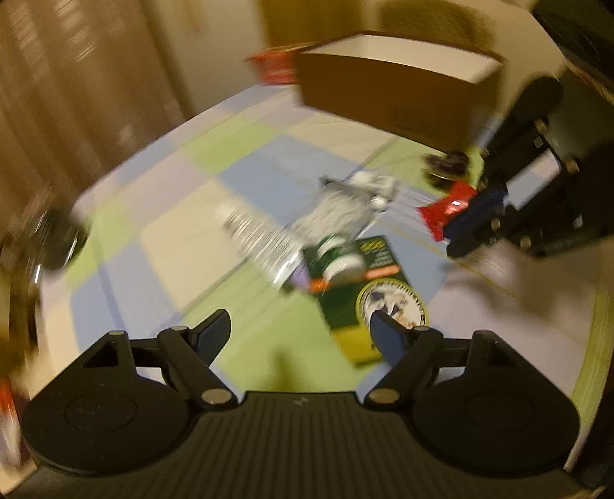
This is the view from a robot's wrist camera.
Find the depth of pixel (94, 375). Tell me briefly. 57 millimetres or so.
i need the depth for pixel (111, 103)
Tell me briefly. Around 1046 millimetres.
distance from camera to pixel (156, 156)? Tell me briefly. Looks like 519 millimetres.
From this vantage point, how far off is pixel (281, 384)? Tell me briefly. 213 millimetres from the camera.
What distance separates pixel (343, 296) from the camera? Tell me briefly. 222 millimetres.
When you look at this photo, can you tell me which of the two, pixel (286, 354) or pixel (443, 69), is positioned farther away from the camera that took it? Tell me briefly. Probably pixel (443, 69).
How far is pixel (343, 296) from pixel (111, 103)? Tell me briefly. Looks like 1466 millimetres.
